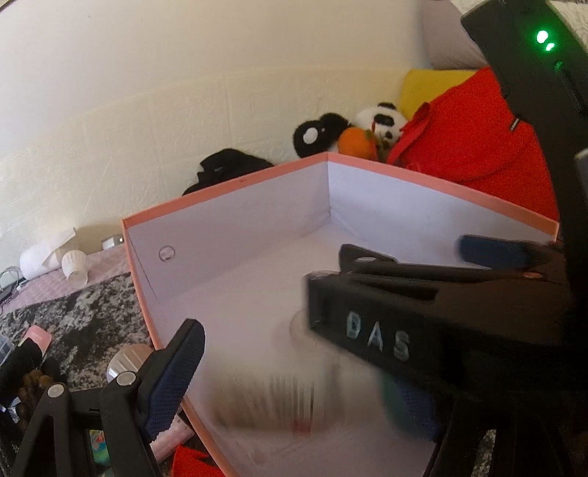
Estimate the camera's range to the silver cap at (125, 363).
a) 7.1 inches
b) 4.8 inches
a) 7.1 inches
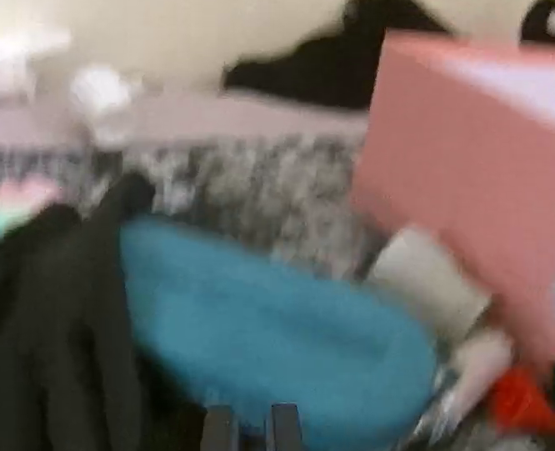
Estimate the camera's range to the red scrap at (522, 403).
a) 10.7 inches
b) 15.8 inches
a) 10.7 inches
